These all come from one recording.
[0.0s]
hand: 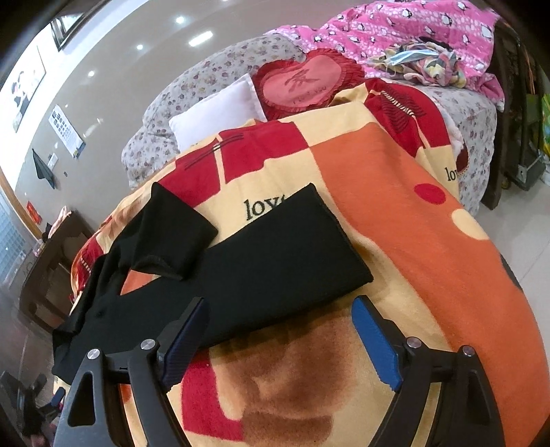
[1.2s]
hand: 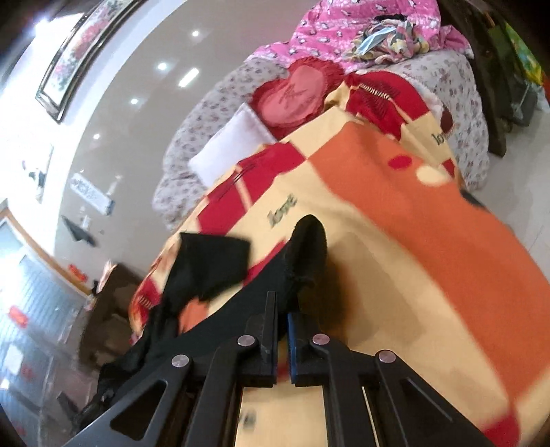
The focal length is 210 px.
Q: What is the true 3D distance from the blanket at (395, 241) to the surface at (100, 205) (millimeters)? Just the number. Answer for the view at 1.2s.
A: 2003
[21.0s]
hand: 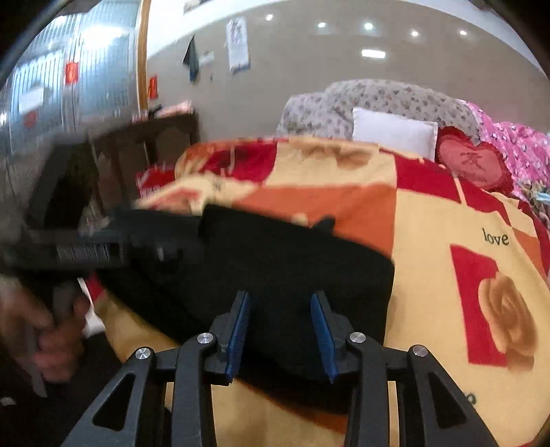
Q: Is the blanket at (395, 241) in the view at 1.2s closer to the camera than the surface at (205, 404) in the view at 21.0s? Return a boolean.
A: false
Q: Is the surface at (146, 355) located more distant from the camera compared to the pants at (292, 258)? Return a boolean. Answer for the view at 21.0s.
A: false
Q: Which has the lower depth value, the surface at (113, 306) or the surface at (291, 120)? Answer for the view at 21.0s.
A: surface at (113, 306)
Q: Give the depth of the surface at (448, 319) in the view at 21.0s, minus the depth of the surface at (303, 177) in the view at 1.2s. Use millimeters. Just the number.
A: -144
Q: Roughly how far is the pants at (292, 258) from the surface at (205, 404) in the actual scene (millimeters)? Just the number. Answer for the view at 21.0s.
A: 121
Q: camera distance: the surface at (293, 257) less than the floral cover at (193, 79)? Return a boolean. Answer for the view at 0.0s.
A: true
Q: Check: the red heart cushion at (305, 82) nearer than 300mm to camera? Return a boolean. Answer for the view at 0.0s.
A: false
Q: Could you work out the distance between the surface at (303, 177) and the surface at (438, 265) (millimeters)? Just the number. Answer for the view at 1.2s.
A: 206
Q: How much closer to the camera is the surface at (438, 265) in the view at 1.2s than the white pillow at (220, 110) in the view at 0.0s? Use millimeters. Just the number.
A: 583
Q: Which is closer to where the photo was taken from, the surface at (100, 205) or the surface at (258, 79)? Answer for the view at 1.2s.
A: surface at (258, 79)
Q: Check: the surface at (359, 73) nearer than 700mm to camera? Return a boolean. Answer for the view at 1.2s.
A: true
